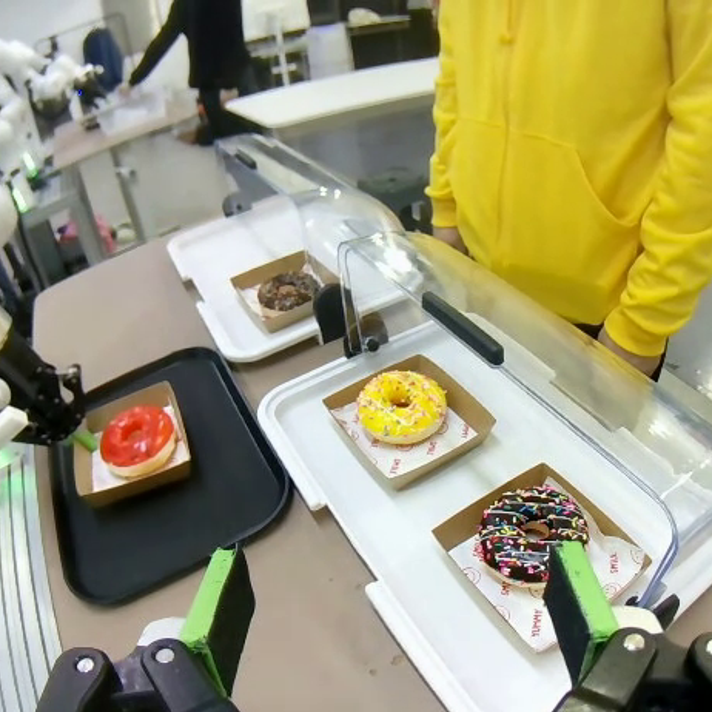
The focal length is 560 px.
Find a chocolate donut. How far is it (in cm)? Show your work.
Pixel: (287, 292)
Endpoints: (260, 304), (314, 277)
Apparent size = √((314 − 260)² + (304 − 277)²) = 60 px
True size ≈ 8.9 cm
Depth = focal length × true size / apparent size = 560 × 8.9 / 60 = 83.1 cm
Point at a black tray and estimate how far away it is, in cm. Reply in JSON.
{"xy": [122, 547], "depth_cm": 49.9}
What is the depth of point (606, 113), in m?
0.500
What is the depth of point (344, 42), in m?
3.292
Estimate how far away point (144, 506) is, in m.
0.539
